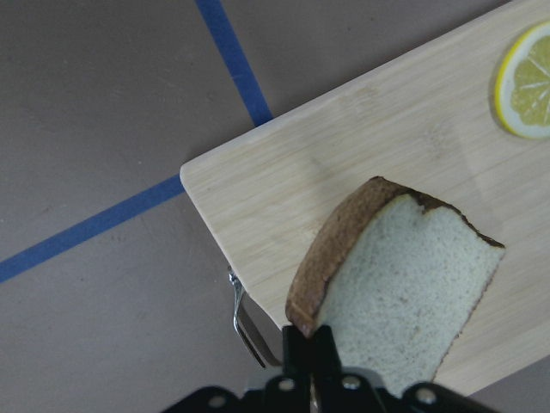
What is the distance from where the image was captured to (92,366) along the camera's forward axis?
236mm

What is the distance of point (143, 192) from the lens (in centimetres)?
20.2

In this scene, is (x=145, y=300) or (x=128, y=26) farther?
(x=145, y=300)

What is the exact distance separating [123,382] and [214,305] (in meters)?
0.076

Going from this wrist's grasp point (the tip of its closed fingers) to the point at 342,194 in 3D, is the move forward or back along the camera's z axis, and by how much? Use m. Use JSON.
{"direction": "forward", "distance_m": 0.042}

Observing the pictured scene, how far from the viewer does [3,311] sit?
213 millimetres

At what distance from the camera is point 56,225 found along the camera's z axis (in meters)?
0.201

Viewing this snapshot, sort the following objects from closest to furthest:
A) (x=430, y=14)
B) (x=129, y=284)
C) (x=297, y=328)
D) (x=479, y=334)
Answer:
(x=297, y=328) < (x=430, y=14) < (x=129, y=284) < (x=479, y=334)

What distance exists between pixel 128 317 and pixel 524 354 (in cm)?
26.7

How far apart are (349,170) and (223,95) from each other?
71mm

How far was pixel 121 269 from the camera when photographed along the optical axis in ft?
0.709

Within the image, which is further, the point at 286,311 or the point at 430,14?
the point at 430,14

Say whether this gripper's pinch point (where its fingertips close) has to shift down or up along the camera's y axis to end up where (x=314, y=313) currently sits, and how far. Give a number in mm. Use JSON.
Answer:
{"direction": "up", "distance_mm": 19}

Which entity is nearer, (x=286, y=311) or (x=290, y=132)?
(x=286, y=311)

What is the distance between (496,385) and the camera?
305 mm

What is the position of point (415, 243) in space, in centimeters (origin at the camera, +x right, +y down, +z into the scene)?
(5.4, 1.3, 15.4)

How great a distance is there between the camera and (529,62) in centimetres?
19.3

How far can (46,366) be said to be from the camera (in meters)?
0.231

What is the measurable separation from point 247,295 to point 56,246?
106 mm

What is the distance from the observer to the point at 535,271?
25.1 centimetres

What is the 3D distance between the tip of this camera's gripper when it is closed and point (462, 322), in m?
0.069

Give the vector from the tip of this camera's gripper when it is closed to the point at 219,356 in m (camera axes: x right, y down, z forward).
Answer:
(-0.048, 0.035, 0.090)

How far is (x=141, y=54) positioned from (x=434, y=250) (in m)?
0.151

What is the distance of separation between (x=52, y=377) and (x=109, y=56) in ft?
0.610

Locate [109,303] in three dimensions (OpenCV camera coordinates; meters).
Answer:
(-0.093, 0.053, 0.223)

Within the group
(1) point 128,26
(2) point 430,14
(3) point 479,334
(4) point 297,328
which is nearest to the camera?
(4) point 297,328

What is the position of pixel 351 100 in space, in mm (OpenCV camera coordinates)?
(36, -51, 188)
